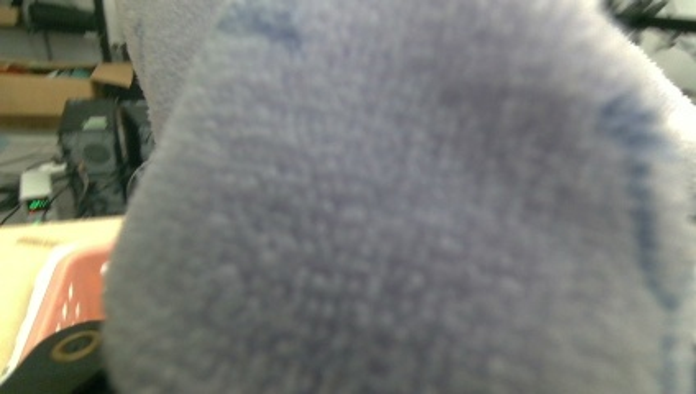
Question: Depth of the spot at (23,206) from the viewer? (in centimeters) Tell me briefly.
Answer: 118.5 centimetres or so.

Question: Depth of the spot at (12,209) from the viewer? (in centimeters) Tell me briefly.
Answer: 121.2 centimetres or so.

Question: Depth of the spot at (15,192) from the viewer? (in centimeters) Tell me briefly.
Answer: 128.2 centimetres or so.

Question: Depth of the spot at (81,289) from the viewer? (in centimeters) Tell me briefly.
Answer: 21.8 centimetres or so.

